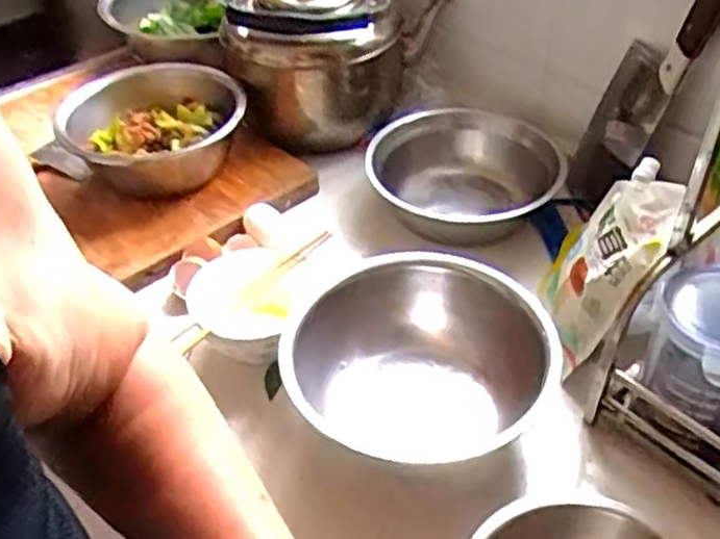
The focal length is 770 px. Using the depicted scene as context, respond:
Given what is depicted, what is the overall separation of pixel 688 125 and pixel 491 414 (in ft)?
1.19

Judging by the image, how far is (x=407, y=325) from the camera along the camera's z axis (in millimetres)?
732

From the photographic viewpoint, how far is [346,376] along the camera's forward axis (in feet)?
2.39

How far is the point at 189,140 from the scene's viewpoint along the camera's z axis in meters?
0.90

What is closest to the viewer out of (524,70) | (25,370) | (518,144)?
(25,370)

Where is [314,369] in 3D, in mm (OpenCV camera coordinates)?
(-44, 96, 736)

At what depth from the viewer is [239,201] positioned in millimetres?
901

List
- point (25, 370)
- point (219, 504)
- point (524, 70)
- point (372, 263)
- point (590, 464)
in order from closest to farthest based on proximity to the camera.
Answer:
point (25, 370) → point (219, 504) → point (590, 464) → point (372, 263) → point (524, 70)

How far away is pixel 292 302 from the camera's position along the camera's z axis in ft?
2.55

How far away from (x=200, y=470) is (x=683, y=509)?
0.43 meters

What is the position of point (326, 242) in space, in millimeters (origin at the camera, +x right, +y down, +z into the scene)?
(-34, -27, 775)

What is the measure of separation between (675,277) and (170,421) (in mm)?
427

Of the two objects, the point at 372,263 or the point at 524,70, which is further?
the point at 524,70

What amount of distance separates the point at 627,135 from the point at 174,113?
604 mm

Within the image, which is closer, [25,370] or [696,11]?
[25,370]

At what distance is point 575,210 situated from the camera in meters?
0.90

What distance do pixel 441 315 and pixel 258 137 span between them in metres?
0.38

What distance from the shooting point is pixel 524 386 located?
696 mm

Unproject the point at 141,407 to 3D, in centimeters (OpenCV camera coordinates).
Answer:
(-10.9, 6.9, 38.5)

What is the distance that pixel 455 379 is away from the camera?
0.74 m

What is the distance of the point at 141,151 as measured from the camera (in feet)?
2.94

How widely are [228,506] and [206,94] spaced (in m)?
0.68
